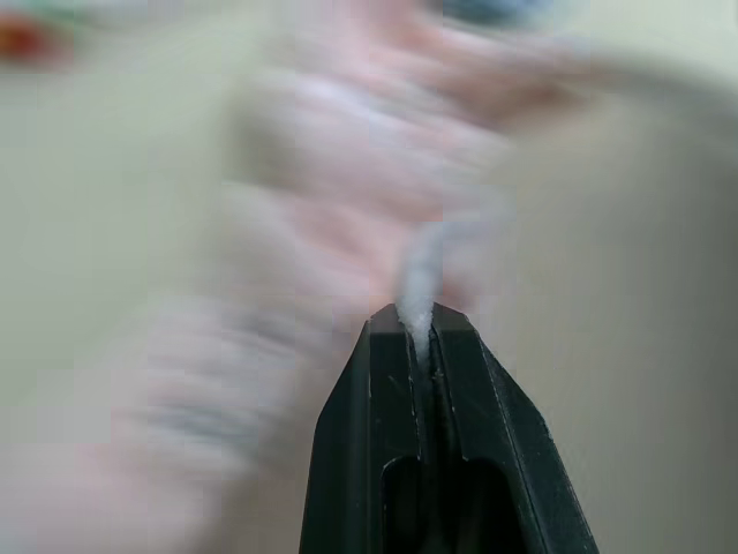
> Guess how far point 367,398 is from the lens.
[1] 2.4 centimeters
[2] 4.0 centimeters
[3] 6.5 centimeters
3
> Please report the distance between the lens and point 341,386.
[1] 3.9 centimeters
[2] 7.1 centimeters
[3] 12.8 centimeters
2
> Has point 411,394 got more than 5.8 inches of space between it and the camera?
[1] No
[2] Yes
1
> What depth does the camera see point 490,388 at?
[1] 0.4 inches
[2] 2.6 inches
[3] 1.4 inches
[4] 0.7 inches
2
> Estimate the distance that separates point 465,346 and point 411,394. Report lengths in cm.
1.3 centimeters
